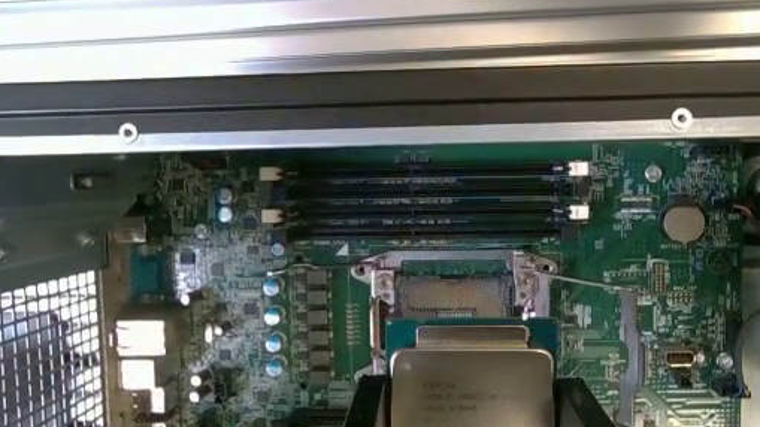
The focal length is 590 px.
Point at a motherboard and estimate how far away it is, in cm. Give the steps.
Location: (294, 256)
Opposite edges: (131, 293), (739, 303)
Apparent size = √((739 − 131)² + (303 − 293)²) = 608 px
Real size ≈ 30.9 cm
Depth = focal length × real size ÷ apparent size = 590 × 30.9 ÷ 608 = 30.0 cm
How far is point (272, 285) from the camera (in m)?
0.298
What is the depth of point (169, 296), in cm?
30.7
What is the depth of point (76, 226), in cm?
22.6
